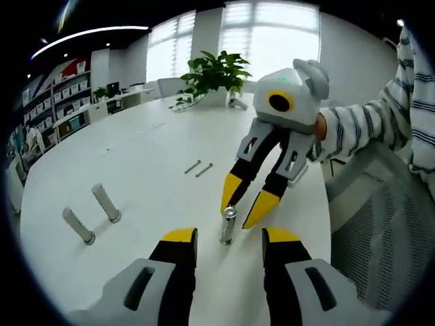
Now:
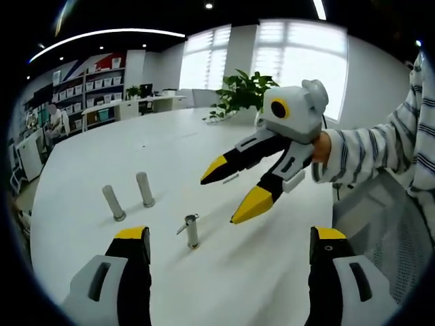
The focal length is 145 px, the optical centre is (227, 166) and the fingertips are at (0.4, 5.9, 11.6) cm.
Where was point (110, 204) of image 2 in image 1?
[74, 228]
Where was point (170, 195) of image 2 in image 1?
[136, 202]
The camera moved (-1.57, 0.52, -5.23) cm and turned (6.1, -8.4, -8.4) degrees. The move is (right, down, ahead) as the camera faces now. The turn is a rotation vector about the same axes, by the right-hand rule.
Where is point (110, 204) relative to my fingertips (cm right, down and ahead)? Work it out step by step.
Same point in image 1: (74, 228)
Lens distortion: too large to triangulate
Depth by eye ≈ 17.0 cm
Right of the camera ≈ -18.9 cm
Down from the camera ≈ 6.1 cm
From the fingertips = (right, down, depth) - fingertips = (-18.9, 6.1, 17.0) - (0.4, 5.9, 11.6) = (-19.3, 0.2, 5.4) cm
Is that point where the fingertips would close? no
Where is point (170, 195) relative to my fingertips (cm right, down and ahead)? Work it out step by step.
Same point in image 1: (136, 202)
Lens distortion: too large to triangulate
Depth by eye ≈ 26.9 cm
Right of the camera ≈ -11.5 cm
Down from the camera ≈ 5.7 cm
From the fingertips = (right, down, depth) - fingertips = (-11.5, 5.7, 26.9) - (0.4, 5.9, 11.6) = (-11.9, -0.2, 15.3) cm
Is that point where the fingertips would close? no
